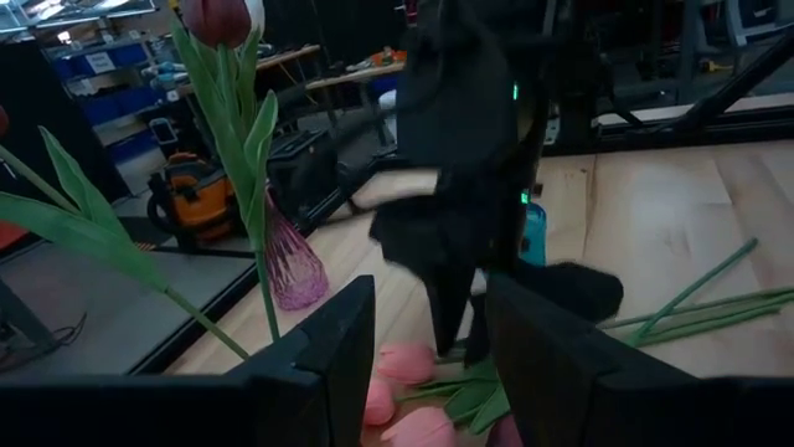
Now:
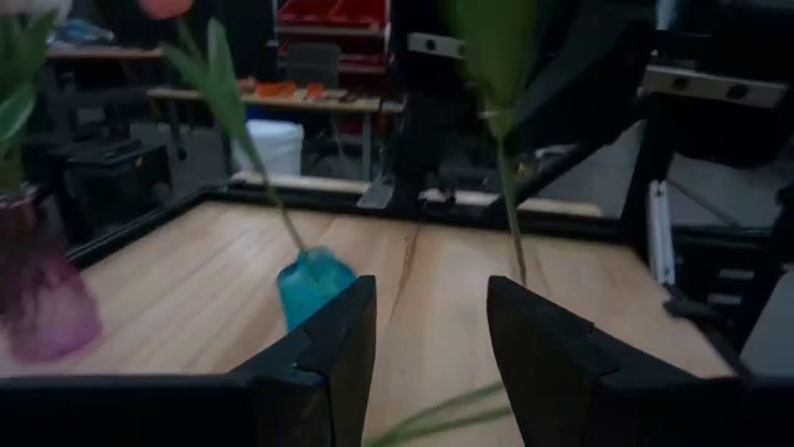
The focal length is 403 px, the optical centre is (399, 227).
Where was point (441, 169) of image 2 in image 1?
[614, 89]
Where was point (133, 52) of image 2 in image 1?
[288, 55]
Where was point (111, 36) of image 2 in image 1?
[269, 48]
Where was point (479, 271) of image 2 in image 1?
[679, 193]
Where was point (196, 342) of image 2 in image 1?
[403, 289]
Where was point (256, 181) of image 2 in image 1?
hidden
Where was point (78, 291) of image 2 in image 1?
[309, 255]
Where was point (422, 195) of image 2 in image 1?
[595, 122]
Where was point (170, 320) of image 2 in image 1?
[378, 274]
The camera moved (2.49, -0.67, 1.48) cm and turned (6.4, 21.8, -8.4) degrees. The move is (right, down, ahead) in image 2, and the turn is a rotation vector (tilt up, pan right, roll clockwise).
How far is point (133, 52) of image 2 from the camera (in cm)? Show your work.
Match in image 1: (288, 55)
Lens distortion: small
With the camera's turn undone = (288, 55) rotated by (-6.4, -21.8, 8.4) degrees = (134, 51)
Disparity in x = 134 - 133 = 1 px, too small to triangulate
Estimated depth ≈ 341.5 cm
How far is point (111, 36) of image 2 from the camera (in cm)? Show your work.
Match in image 1: (269, 48)
Lens distortion: small
With the camera's turn undone = (269, 48) rotated by (-6.4, -21.8, 8.4) degrees = (111, 37)
Disparity in y = 37 - 36 = 1 px, too small to triangulate
Estimated depth ≈ 367.1 cm
